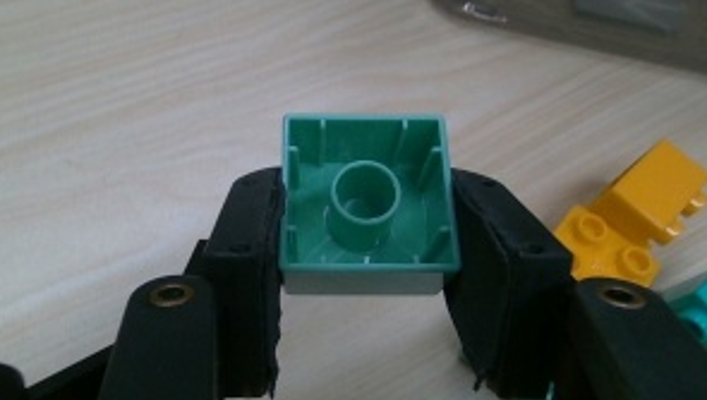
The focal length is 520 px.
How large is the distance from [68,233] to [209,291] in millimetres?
125

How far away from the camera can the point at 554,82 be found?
9.06 inches

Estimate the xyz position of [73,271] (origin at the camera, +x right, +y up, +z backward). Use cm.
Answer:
(-9.2, -2.4, -16.5)

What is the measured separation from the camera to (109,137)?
18.9cm

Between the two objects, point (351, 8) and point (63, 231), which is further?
point (351, 8)

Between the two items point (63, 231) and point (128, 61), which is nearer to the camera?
point (63, 231)

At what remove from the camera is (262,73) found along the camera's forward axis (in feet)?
0.70

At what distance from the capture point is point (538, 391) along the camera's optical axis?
0.08 metres

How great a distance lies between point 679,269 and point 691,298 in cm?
4.2

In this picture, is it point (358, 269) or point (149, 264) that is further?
point (149, 264)

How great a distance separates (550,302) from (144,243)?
13.8 cm

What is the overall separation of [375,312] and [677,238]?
0.389ft

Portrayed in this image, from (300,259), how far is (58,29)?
0.18m

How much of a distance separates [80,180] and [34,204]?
1.7 centimetres

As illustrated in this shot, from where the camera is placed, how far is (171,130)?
194 millimetres

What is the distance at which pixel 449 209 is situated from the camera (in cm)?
9.6

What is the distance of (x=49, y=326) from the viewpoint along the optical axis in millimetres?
156

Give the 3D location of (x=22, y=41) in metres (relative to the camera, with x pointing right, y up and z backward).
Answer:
(-0.138, 0.066, -0.205)

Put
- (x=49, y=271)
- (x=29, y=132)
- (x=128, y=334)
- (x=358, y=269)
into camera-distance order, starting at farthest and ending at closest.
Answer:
(x=29, y=132) > (x=49, y=271) > (x=358, y=269) > (x=128, y=334)

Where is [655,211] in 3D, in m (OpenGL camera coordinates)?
(0.093, -0.004, -0.167)

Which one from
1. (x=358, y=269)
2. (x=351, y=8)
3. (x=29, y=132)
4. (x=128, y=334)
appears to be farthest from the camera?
(x=351, y=8)

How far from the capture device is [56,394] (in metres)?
0.06

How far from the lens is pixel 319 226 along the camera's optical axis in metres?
0.11
